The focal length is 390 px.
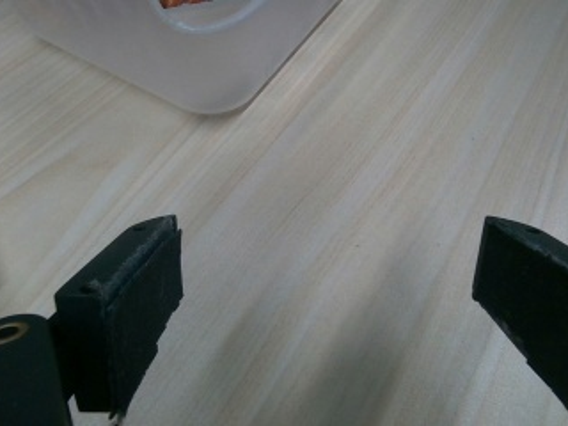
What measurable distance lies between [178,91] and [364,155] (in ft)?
0.268

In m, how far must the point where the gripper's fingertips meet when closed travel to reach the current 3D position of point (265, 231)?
0.040

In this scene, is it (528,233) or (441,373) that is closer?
(528,233)

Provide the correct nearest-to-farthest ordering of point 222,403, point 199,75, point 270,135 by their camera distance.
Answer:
point 222,403, point 199,75, point 270,135

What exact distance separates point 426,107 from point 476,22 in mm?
70

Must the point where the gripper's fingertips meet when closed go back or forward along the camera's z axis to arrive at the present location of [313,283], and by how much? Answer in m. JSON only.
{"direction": "forward", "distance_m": 0.025}

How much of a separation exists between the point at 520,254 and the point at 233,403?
0.094 metres

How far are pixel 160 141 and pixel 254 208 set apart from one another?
0.176ft

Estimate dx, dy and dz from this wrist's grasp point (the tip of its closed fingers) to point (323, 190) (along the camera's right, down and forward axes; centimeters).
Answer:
(0.3, -1.6, 4.2)

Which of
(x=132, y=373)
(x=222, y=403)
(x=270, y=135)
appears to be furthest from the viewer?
(x=270, y=135)

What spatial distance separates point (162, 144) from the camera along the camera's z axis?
0.168 metres

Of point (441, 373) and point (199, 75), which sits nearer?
point (441, 373)

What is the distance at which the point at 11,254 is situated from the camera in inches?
5.76

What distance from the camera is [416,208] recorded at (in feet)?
0.494

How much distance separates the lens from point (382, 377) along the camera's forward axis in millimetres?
123

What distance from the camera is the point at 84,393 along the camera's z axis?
64 millimetres

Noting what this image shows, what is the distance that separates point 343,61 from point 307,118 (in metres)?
0.040

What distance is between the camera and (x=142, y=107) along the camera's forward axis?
0.177 meters

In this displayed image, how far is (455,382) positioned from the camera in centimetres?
12.2

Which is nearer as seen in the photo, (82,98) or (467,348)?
(467,348)

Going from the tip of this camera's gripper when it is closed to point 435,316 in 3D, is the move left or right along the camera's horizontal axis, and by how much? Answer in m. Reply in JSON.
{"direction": "right", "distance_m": 0.040}

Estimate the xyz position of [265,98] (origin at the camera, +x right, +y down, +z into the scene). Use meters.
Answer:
(-0.008, -0.053, 0.178)

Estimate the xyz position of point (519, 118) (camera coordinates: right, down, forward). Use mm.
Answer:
(106, -43, 170)

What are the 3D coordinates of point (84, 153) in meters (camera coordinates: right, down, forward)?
(-0.085, -0.025, 0.166)

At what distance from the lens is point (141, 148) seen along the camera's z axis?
167 millimetres

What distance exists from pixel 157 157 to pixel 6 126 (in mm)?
72

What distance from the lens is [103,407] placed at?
0.063m
